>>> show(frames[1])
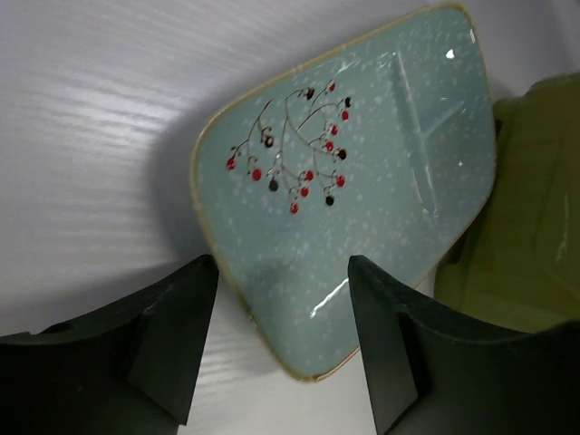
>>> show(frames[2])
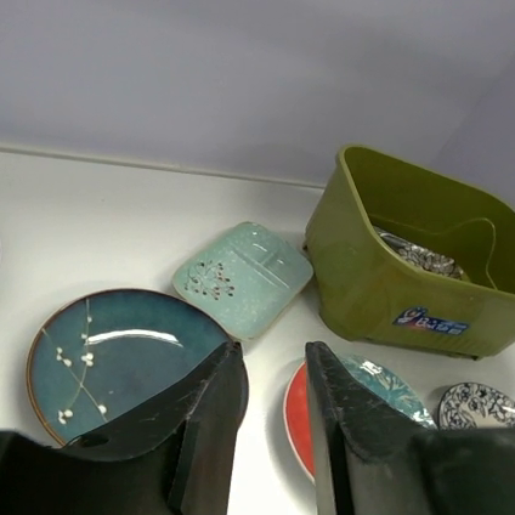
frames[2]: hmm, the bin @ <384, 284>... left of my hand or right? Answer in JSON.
{"estimate": "right"}

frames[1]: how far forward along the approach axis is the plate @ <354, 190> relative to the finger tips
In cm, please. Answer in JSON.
{"estimate_cm": 4.8}

